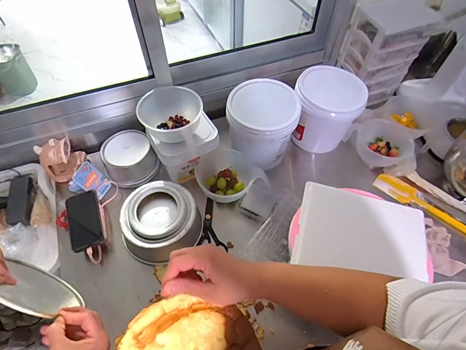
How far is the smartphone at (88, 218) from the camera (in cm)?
73.2
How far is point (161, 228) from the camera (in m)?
0.665
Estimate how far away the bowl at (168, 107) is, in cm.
71.0
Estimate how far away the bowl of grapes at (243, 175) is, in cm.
77.3
